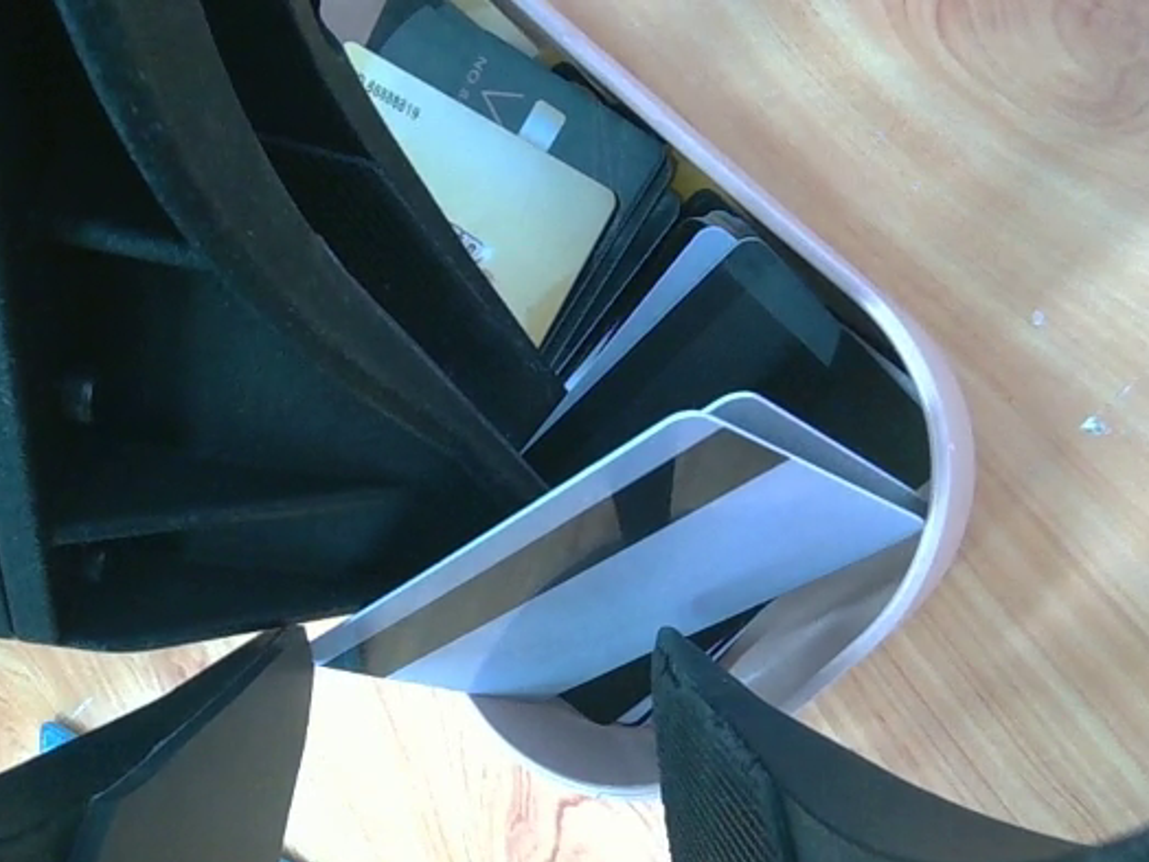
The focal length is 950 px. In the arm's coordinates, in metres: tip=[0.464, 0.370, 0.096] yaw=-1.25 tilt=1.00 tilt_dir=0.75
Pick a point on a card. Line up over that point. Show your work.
Card: at (527, 209)
Spot straight below the gripper: (499, 640)
Error right in the picture ≈ -0.013 m (as if seen from straight overhead; perspective puts the point's pixel right of the landing spot)
Error up in the picture ≈ 0.081 m
Picture right, in the arm's axes = (cos(yaw), sin(yaw)) = (cos(-1.25), sin(-1.25)) = (0.315, -0.949)
Picture up, in the arm's axes = (-sin(yaw), cos(yaw)) = (0.949, 0.315)
Move = error right · picture right + error up · picture up = -0.013 · (0.315, -0.949) + 0.081 · (0.949, 0.315) = (0.073, 0.038) m
New position = tip + move = (0.464, 0.370) + (0.073, 0.038) = (0.537, 0.408) m
Distance to move = √(0.073² + 0.038²) = 0.082 m
Lined up to begin with (within 0.02 m)? 0.082 ≥ 0.02, so no
